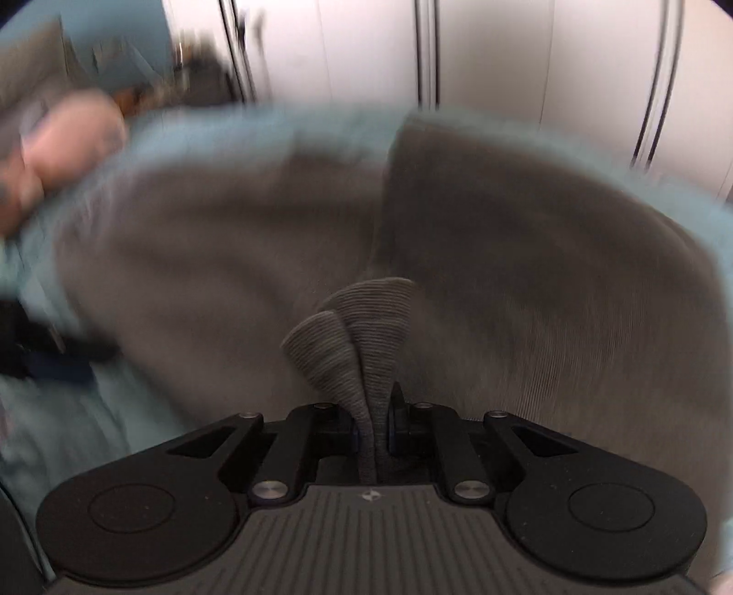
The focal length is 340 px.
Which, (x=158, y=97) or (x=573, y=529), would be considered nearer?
(x=573, y=529)

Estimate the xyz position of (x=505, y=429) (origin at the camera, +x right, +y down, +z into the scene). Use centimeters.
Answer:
(3.5, 2.9, 8.0)

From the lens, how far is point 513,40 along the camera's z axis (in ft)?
2.448

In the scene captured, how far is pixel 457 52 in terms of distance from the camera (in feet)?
2.830

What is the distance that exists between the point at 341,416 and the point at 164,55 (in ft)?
6.009

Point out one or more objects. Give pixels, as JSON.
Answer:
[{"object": "pants", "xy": [526, 256]}]

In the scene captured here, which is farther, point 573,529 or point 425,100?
point 425,100

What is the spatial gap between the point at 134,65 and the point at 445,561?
6.092 feet

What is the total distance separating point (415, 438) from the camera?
9.2 cm

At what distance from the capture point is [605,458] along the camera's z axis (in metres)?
0.058

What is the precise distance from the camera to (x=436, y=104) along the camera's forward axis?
1046mm

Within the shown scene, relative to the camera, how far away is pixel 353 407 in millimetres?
103

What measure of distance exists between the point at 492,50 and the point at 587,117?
0.373 meters

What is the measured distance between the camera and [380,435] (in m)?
0.105

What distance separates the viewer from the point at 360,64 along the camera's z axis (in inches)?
40.82

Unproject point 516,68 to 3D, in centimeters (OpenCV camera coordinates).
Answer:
(47.6, -78.0, 81.7)

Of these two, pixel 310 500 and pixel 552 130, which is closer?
pixel 310 500

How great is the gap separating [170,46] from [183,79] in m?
0.312
